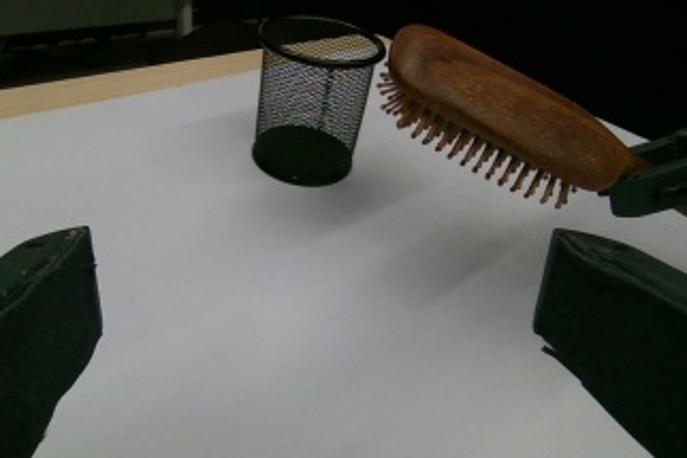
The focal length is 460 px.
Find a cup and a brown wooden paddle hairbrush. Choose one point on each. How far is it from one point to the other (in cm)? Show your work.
Cup: pixel (299, 135), depth ~ 33.2 cm
Brown wooden paddle hairbrush: pixel (489, 116), depth ~ 21.9 cm
Difference in the image plane ~ 8.9 cm
Depth difference = 33.2 - 21.9 = 11.3 cm
Straight-line distance = sqrt(difference in the image plane**2 + depth difference**2) = sqrt(8.9**2 + 11.3**2) = 14.4 cm
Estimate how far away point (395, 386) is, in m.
0.237
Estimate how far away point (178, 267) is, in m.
0.280
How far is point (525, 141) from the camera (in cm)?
21.9
